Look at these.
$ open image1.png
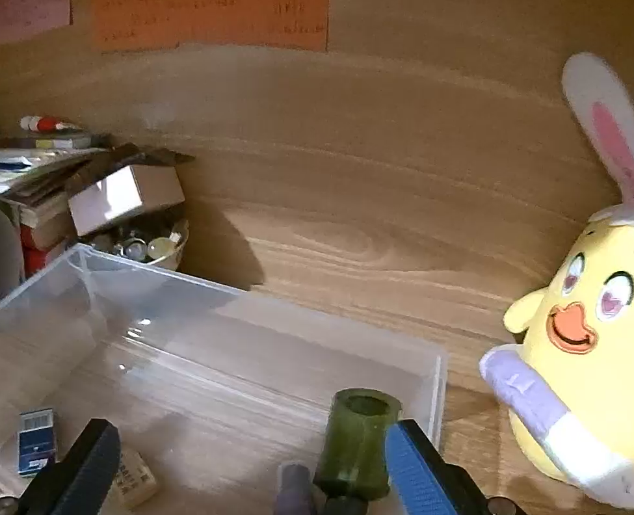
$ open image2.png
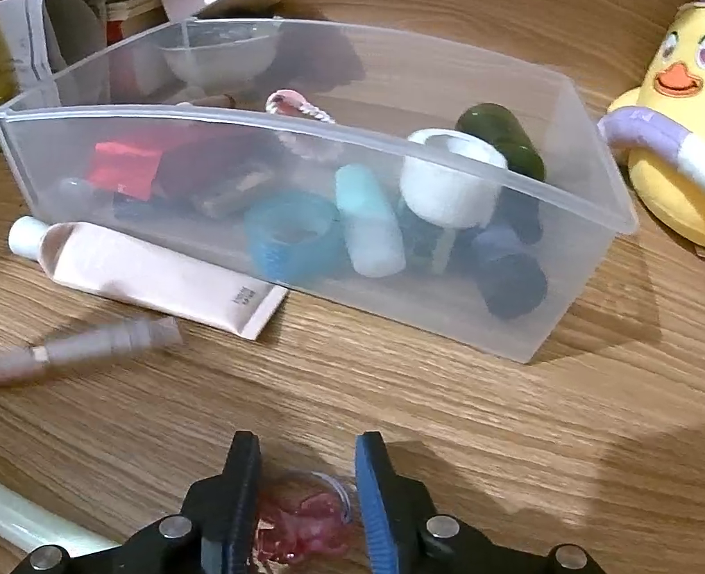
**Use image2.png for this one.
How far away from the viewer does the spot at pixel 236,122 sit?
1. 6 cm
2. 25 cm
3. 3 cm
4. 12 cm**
4

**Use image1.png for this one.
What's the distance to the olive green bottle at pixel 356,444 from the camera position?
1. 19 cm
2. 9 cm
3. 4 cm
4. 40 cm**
1

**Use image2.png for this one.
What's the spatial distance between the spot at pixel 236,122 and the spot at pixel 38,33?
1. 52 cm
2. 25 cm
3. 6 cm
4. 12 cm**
2

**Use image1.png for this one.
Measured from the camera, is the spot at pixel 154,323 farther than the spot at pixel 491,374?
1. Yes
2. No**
1

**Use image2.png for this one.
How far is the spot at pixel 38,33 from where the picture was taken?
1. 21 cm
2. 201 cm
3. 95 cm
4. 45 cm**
1

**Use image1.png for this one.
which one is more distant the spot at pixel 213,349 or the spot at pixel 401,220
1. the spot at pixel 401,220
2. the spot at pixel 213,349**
1

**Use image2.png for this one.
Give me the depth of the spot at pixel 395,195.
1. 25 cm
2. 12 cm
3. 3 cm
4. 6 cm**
2

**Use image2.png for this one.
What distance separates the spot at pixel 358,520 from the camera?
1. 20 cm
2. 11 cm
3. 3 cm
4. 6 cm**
2

